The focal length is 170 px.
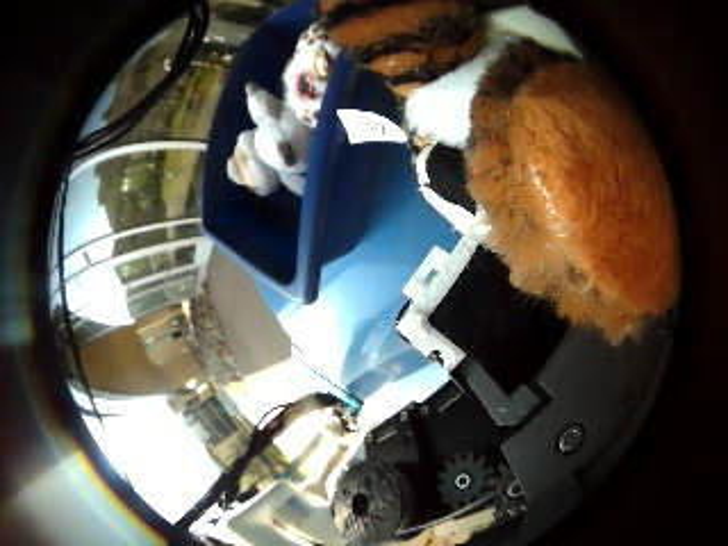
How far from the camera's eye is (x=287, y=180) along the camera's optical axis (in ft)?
0.59

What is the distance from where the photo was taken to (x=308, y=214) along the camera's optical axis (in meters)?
0.09

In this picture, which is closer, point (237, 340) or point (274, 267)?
point (274, 267)

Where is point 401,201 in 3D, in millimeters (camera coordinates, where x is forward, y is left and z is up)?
(162, -38, 66)

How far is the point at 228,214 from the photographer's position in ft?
0.73

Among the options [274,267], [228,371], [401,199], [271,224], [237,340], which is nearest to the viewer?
[274,267]

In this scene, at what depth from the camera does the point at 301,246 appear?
0.10 meters

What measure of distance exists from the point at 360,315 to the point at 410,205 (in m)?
0.14

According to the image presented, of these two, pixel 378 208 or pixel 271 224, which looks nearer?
pixel 378 208

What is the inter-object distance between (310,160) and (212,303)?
175.90 inches

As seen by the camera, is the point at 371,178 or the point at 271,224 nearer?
the point at 371,178

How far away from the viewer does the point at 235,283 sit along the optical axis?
201.7 centimetres

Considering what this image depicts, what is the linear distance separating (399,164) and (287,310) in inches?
11.18

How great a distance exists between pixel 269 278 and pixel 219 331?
471.7 centimetres

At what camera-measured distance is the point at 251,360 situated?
253.6cm

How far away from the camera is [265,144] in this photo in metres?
0.14

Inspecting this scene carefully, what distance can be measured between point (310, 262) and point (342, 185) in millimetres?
62

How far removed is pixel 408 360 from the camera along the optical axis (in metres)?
0.20

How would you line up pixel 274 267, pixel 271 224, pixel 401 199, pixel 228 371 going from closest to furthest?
pixel 274 267
pixel 401 199
pixel 271 224
pixel 228 371

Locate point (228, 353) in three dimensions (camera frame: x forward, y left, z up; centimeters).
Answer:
(332.7, 334.4, -211.5)

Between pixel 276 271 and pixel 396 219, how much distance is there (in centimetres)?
12.2

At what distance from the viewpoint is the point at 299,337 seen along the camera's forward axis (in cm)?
29.9

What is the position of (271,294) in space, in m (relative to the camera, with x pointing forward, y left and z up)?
(0.308, 0.175, -0.050)
